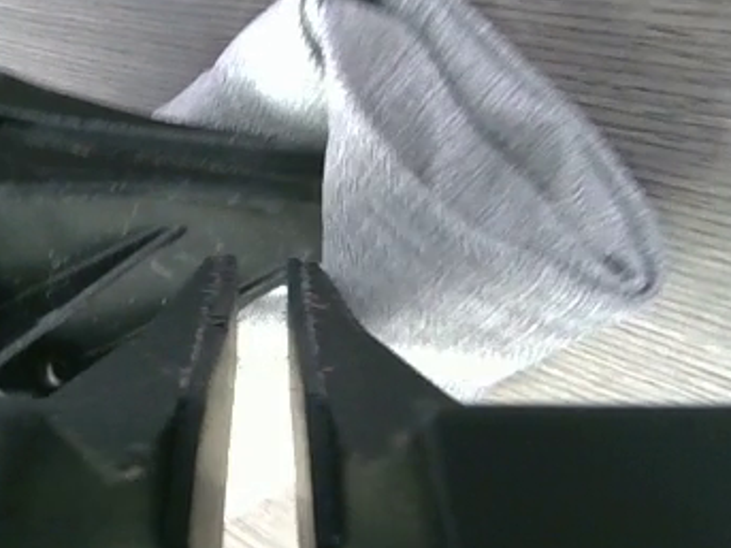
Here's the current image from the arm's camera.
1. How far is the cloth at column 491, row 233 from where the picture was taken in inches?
5.6in.
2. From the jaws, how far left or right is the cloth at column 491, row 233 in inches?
Right by 1.6in.
